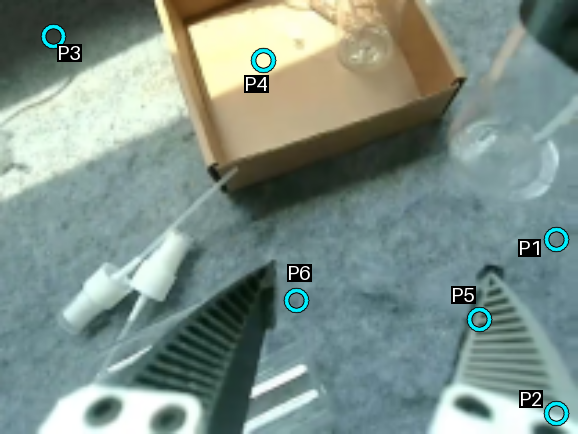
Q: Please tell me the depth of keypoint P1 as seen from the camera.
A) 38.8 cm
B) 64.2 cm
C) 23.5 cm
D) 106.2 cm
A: C)
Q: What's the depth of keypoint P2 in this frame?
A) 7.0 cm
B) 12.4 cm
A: A)
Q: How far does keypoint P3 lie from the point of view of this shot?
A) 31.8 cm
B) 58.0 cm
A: A)
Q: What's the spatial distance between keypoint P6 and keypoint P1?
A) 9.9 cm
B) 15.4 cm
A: B)
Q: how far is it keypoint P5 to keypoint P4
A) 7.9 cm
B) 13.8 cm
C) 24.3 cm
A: C)
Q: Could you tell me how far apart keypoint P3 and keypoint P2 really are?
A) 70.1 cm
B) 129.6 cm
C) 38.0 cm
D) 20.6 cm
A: C)
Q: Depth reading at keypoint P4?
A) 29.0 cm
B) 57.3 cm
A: A)
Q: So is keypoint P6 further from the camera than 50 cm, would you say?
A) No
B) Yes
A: A)
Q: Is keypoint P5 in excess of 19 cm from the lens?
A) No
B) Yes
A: A)
